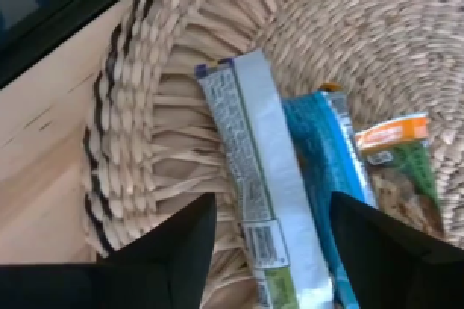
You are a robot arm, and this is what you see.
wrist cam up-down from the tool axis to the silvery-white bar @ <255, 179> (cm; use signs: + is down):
-0.6
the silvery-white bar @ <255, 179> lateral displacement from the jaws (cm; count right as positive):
-0.7
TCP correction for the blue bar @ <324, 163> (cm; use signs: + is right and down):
2.4, -0.9
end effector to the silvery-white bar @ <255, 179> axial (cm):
0.8
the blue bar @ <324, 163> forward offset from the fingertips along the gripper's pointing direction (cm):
1.8
